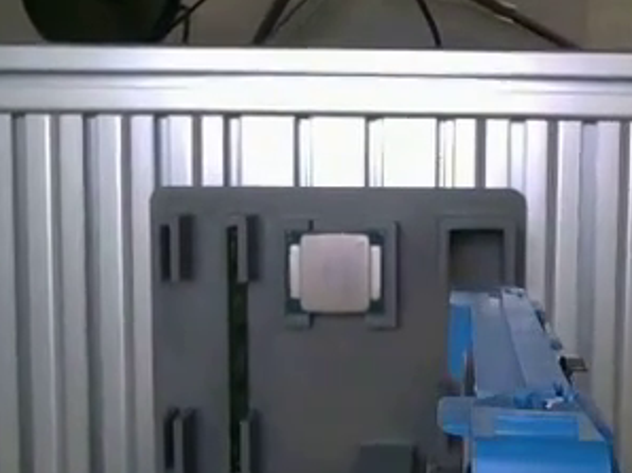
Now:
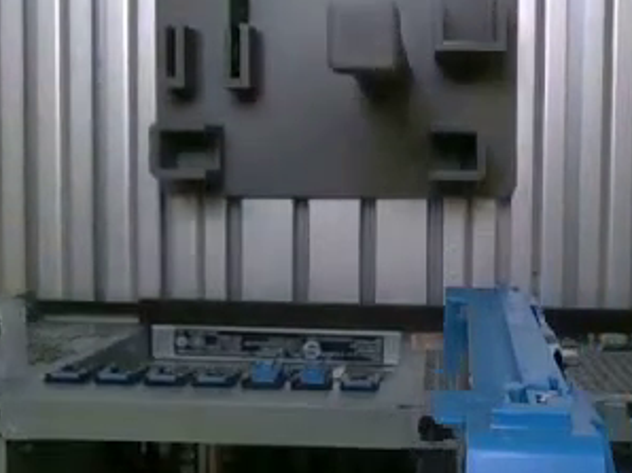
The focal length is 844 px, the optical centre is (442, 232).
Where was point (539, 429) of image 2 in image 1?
on the gripper
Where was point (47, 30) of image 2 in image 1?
[43, 405]
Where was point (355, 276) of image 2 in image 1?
out of view
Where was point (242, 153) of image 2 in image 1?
out of view
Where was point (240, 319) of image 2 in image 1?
out of view
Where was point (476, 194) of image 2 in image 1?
out of view
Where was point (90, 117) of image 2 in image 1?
out of view
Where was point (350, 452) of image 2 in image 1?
out of view
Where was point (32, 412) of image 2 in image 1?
out of view
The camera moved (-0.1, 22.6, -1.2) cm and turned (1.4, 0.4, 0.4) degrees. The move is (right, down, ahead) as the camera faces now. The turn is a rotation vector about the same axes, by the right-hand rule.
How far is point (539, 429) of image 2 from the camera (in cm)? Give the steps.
Same point in image 1: it moves with the camera, so can't triangulate
Depth by eye ≈ 13.3 cm
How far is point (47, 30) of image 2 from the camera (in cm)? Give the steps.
Same point in image 1: (43, 405)
Lens distortion: small
Without the rotation = (43, 405) rotated by (-1.4, -0.4, -0.4) degrees = (35, 430)
Shift in y = 430 - 30 = 400 px
Pixels from centre = 430 - 232 = 198 px
Depth = (focal length · move down - pixels from centre · move ahead) / shift = (844 · 22.6 - 198 · (-1.2)) / 400 = (19074.4 - (-237.6)) / 400 = 19312 / 400 = 48.3 cm
